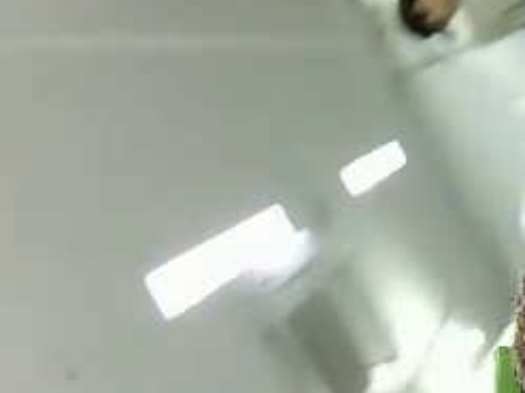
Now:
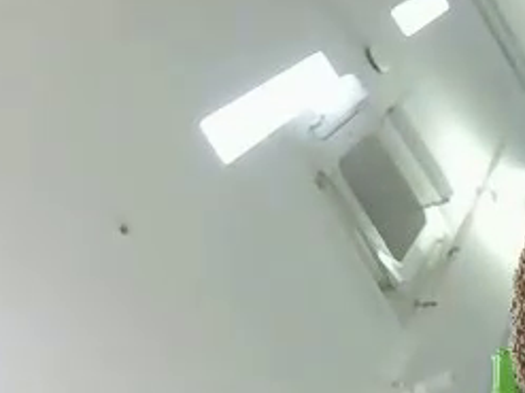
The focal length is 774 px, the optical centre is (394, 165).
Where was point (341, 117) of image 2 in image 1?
[291, 273]
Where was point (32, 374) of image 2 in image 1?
out of view
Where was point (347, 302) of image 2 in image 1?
out of view
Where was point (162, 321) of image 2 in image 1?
out of view
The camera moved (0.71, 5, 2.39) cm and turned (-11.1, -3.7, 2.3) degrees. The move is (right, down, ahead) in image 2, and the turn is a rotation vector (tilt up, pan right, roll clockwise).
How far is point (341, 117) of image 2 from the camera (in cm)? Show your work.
In image 1: (291, 273)
Lens distortion: small
Corrected for the turn = (291, 273) rotated by (11.1, 3.7, -2.3) degrees = (344, 125)
Parallax in y = 125 - 117 = 8 px, too small to triangulate
Depth by eye ~ 334.6 cm
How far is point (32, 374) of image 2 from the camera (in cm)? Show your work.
In image 1: out of view, so can't triangulate
Depth by eye ~ 161.9 cm
